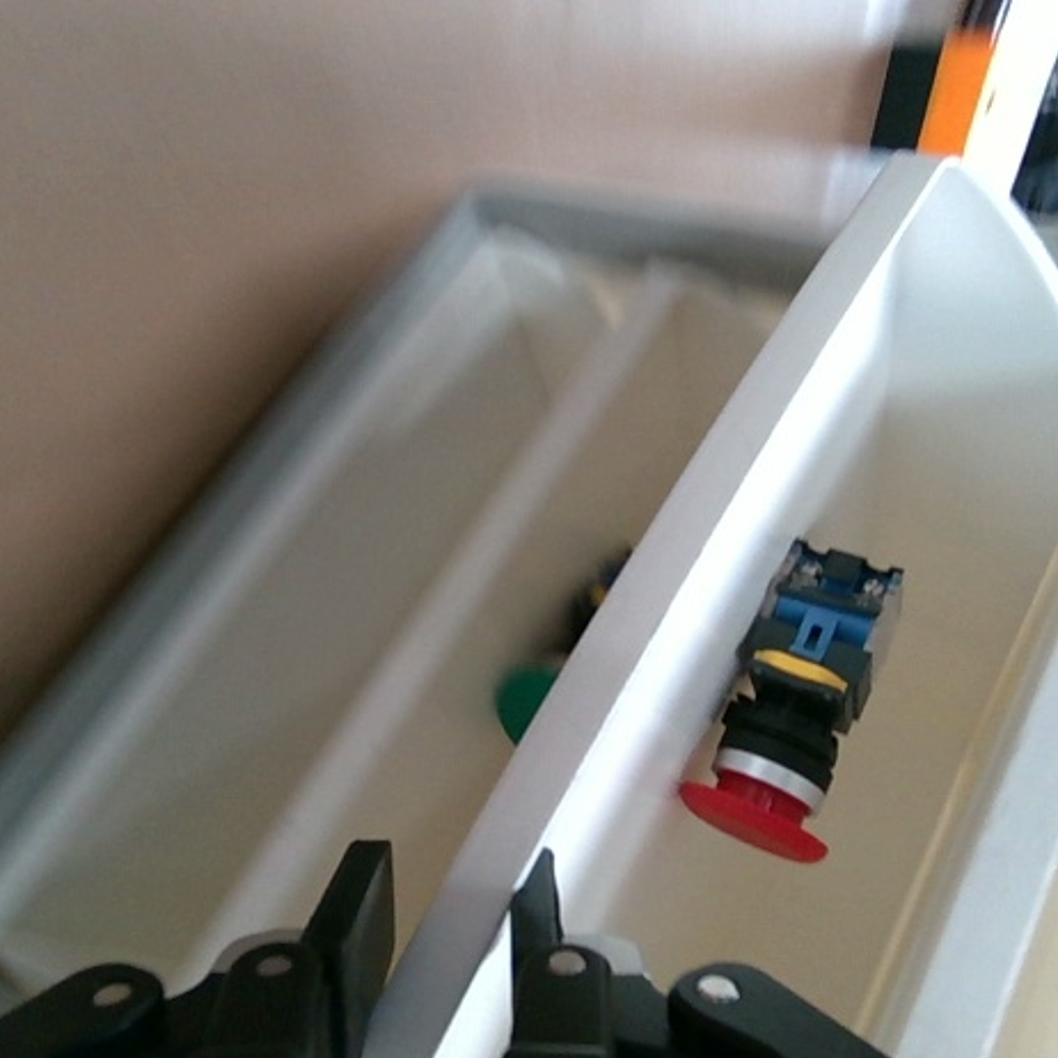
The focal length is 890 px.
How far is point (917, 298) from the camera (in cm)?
21.7
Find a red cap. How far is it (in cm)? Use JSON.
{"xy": [743, 807], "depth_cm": 17.7}
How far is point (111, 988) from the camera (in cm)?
10.9
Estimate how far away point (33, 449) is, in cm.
21.2
